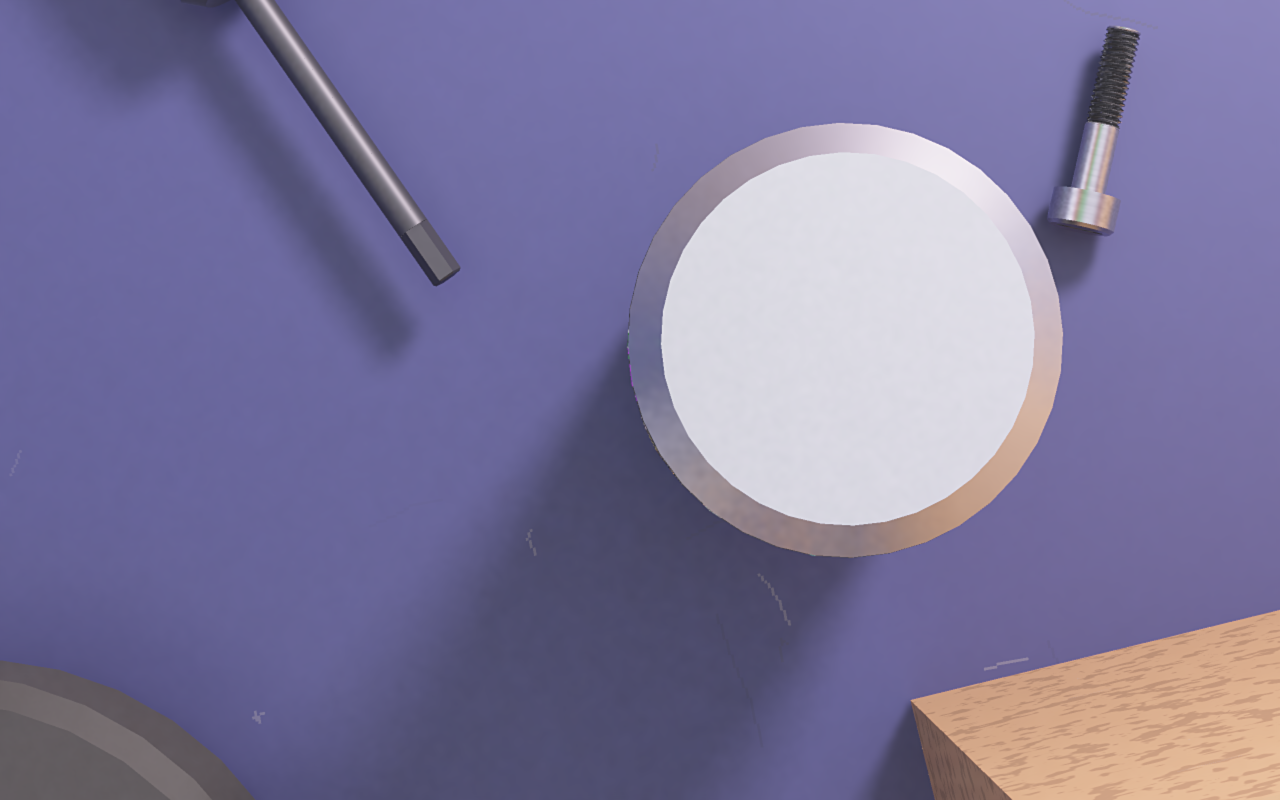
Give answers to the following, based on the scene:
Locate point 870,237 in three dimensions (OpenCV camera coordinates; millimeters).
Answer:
(28, -20, 331)

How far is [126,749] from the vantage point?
16.96 inches

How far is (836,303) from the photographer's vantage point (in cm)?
33.1

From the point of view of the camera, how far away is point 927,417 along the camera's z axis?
33.1cm

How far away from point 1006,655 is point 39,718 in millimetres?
160

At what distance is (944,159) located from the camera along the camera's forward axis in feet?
1.094

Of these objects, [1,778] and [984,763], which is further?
[1,778]

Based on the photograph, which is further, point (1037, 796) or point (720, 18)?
point (720, 18)

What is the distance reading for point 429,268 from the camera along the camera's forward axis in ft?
1.484

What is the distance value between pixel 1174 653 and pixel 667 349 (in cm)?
14.4

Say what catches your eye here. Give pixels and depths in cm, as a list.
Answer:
- can (845, 340): 33.1 cm

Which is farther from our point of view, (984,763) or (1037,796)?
(984,763)

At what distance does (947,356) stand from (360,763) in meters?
0.171

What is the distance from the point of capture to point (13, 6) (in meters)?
0.466

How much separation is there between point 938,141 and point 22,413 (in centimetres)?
16.2

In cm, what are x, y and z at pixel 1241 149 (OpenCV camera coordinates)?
(10.2, -4.2, 46.5)

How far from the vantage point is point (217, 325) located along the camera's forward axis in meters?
0.465

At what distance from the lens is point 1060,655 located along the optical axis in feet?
1.522
